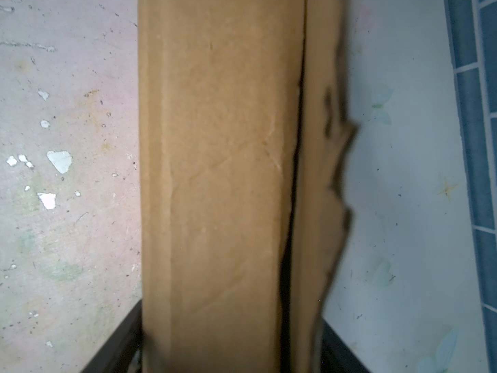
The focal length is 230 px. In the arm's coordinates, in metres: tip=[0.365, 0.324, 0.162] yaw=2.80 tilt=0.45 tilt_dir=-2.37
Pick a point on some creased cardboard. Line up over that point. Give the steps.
Creased cardboard: pixel (221, 14)
Spot straight below the gripper: (185, 220)
Offset right in the picture: about -0.003 m
Offset up in the picture: about 0.095 m
Picture right, in the arm's axes = (cos(yaw), sin(yaw)) = (cos(2.80), sin(2.80)) = (-0.942, 0.335)
Picture up, in the arm's axes = (-sin(yaw), cos(yaw)) = (-0.335, -0.942)
Move = offset right * picture right + offset up * picture up = -0.003 * (-0.942, 0.335) + 0.095 * (-0.335, -0.942) = (-0.029, -0.090) m
Goal = tip + move = (0.365, 0.324) + (-0.029, -0.090) = (0.336, 0.234) m
Distance to move = sqrt((-0.029)^2 + (-0.090)^2) = 0.095 m
Lined up already (within 0.02 m)? 0.095 >= 0.02, so no
